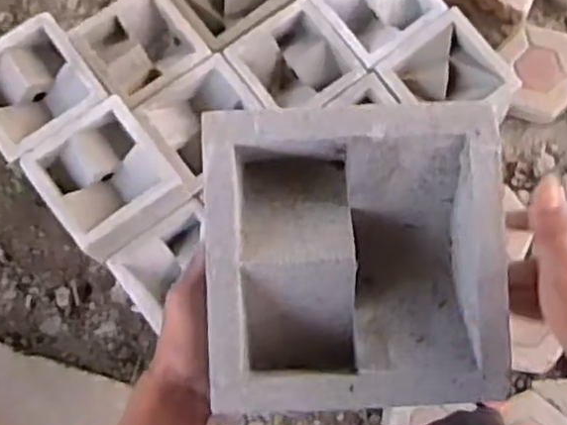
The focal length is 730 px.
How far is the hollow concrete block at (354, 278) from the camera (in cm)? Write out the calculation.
Endpoints: (360, 105), (358, 410)
Actual size ≈ 21.1 cm
Size in pixels = √((360 - 358)² + (410 - 105)²) = 305 px
Distance from the camera = focal length × actual size / size in pixels = 730 × 21.1 / 305 = 50.5 cm
